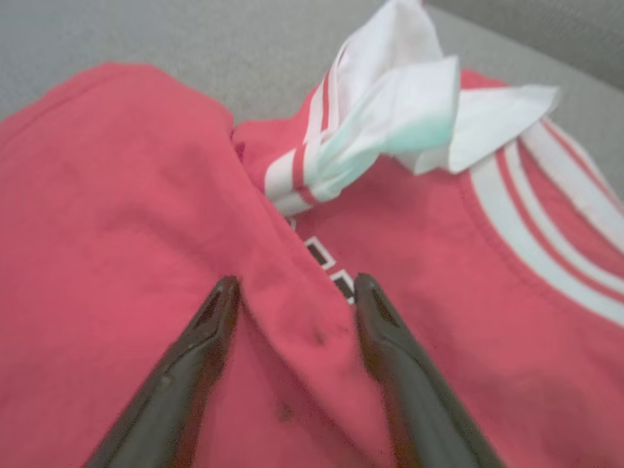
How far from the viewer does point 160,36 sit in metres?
0.251

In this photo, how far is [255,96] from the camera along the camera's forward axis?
20.3 centimetres

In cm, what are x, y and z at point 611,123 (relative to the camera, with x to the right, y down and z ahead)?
(18.1, -6.7, 20.3)

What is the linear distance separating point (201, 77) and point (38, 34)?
0.192 metres

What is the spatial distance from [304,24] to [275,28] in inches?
0.92

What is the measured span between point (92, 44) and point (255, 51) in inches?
5.38

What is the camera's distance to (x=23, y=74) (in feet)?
0.766

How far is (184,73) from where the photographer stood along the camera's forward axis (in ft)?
0.719

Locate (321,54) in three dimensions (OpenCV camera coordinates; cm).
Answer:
(0.6, -12.3, 23.1)

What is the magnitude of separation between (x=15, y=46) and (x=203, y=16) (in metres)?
0.169

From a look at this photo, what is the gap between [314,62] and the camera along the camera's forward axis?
225 millimetres

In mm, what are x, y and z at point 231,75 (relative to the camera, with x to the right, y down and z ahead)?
(-54, -104, 216)

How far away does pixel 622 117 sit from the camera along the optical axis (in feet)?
0.675

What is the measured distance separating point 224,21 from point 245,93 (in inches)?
4.11

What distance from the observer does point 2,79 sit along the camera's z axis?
0.764 feet

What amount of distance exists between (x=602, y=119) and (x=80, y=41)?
14.89 inches

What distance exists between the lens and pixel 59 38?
262mm

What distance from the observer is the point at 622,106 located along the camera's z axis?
0.212 metres
